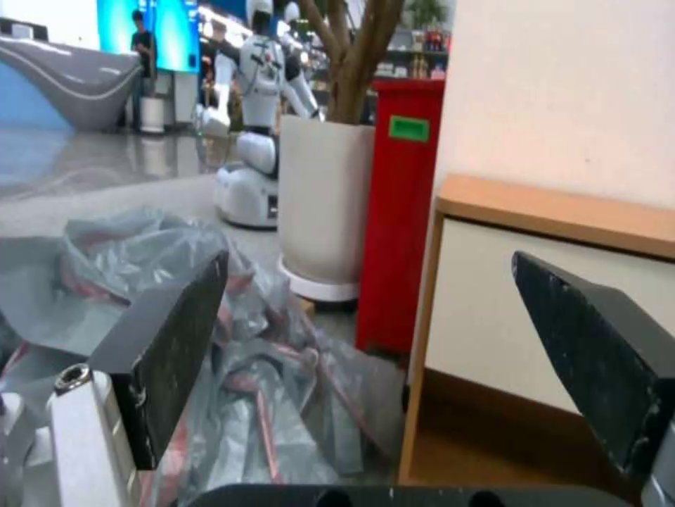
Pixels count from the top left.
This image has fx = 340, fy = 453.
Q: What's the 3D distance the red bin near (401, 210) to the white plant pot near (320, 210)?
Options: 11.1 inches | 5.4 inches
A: 11.1 inches
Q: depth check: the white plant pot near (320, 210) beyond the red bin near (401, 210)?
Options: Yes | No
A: Yes
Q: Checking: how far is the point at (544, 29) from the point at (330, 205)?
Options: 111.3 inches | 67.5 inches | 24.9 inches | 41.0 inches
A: 24.9 inches
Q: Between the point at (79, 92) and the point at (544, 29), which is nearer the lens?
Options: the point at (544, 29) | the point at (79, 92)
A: the point at (544, 29)
